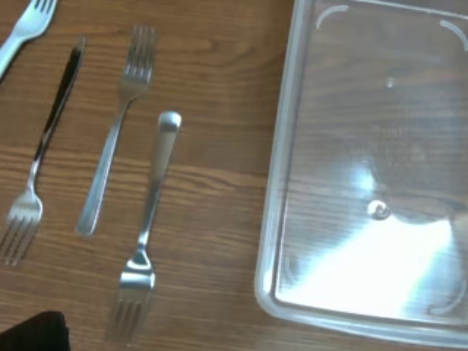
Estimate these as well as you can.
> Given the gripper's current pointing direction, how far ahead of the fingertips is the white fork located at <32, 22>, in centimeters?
I'd say 36 centimeters.
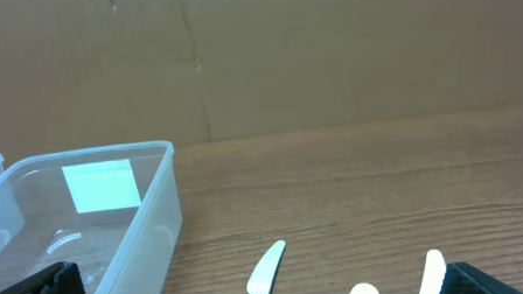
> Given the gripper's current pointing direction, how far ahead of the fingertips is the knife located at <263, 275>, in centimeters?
I'd say 20 centimeters.
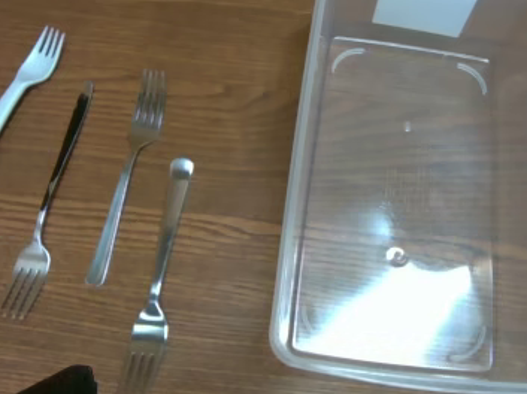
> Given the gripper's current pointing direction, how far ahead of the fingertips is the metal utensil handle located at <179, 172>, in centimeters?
I'd say 30 centimeters.
